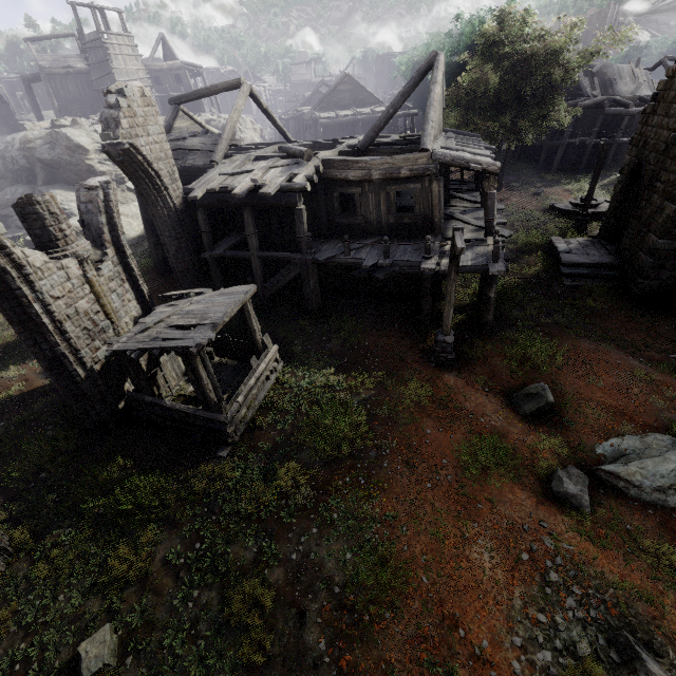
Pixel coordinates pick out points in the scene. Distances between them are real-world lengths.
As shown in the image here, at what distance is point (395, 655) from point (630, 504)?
253 inches

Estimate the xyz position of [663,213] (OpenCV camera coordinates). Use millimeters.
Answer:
(12390, -4719, 12852)

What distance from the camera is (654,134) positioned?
46.3 feet

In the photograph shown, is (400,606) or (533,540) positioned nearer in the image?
(400,606)

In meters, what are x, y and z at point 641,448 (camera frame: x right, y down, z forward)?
(7.83, 2.84, 8.71)

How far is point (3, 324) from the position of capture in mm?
15758

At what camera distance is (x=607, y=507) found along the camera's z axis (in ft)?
25.8

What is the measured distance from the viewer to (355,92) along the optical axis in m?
37.1

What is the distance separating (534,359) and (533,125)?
22191 mm

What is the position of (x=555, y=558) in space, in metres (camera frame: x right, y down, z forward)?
(4.41, 4.48, 6.87)

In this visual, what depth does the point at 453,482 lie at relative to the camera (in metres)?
8.43

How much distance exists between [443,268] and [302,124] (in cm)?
3817

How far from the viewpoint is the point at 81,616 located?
669 centimetres

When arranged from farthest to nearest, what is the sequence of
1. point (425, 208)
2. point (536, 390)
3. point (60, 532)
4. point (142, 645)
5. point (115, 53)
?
point (115, 53) → point (425, 208) → point (536, 390) → point (60, 532) → point (142, 645)

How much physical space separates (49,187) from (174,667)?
100 ft

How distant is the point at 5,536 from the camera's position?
7.81 meters

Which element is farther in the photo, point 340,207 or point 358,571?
point 340,207

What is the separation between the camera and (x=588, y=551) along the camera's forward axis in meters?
6.88

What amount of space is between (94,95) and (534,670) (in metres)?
54.9

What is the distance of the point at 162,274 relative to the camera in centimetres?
1911

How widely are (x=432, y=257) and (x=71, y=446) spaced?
514 inches

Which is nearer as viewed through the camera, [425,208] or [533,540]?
[533,540]

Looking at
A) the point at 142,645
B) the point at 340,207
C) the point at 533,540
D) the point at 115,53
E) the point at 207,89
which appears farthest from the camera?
the point at 115,53
